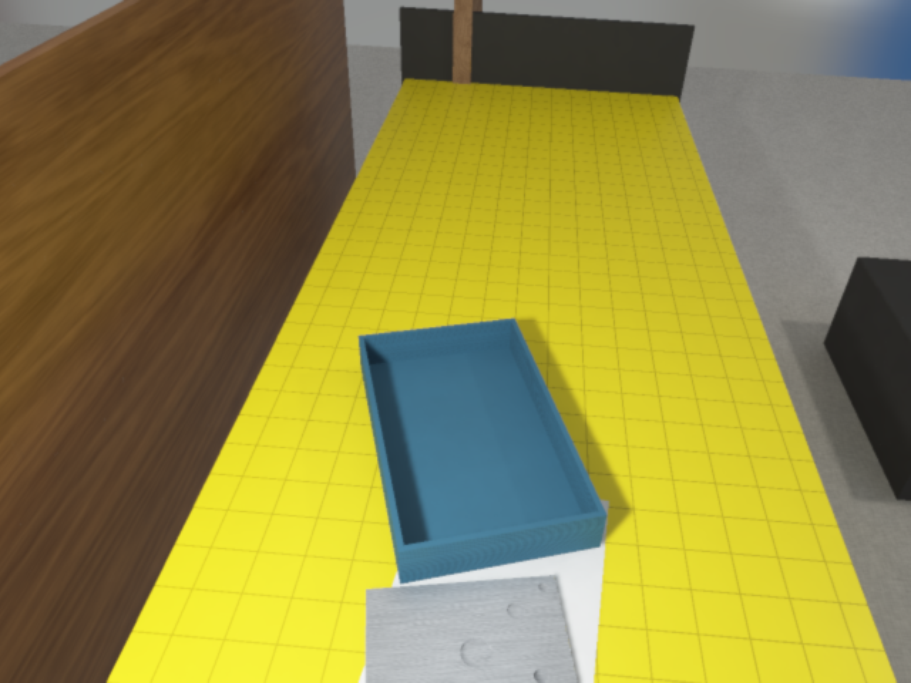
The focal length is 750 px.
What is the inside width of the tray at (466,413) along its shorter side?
8.7 inches.

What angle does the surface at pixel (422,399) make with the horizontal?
0 degrees.

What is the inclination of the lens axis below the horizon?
37 degrees.

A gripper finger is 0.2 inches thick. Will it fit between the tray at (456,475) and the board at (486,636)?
Yes.

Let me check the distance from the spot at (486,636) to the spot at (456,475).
8.8 inches.

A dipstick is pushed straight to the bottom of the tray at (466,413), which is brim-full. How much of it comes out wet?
2.0 inches.

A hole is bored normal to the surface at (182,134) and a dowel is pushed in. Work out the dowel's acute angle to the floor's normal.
90 degrees.

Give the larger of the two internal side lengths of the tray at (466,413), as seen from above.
14.5 inches.

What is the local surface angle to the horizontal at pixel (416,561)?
90 degrees.

